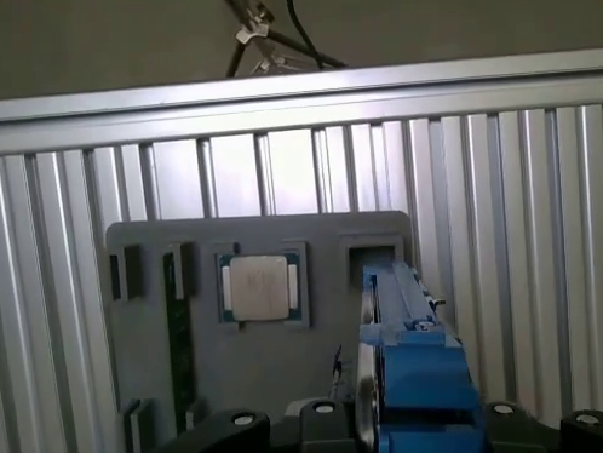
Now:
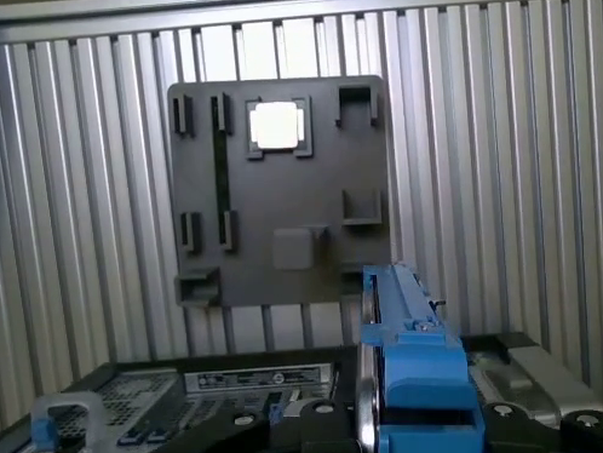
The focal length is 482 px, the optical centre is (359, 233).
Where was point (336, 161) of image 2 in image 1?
[343, 331]
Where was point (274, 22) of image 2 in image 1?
[256, 133]
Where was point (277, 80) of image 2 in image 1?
[261, 217]
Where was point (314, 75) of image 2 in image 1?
[313, 209]
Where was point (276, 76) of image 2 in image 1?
[260, 211]
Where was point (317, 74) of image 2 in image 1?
[317, 206]
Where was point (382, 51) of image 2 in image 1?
[407, 171]
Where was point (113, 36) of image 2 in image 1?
[29, 155]
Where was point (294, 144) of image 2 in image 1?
[285, 315]
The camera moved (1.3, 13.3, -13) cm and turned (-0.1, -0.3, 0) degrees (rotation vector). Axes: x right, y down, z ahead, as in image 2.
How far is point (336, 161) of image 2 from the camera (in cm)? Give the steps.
Match in image 1: (343, 331)
Lens distortion: small
Without the rotation = (343, 331) rotated by (0.1, 0.3, 0) degrees = (346, 330)
Disparity in y = 330 − 161 = 169 px
Pixels from centre = 330 − 233 = 97 px
Depth = (focal length × move down − pixels from centre × move ahead) / disparity = (482 × 13.3 − 97 × (-13)) / 169 = (6410.6 − (-1261)) / 169 = 7671.6 / 169 = 45.4 cm
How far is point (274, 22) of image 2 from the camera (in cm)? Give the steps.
Match in image 1: (256, 133)
Lens distortion: small
Without the rotation = (256, 133) rotated by (0.1, 0.3, 0) degrees = (259, 132)
Disparity in y = 132 − 22 = 110 px
Pixels from centre = 132 − 233 = -101 px
Depth = (focal length × move down − pixels from centre × move ahead) / disparity = (482 × 13.3 − (-101) × (-13)) / 110 = (6410.6 − 1313) / 110 = 5097.6 / 110 = 46.3 cm
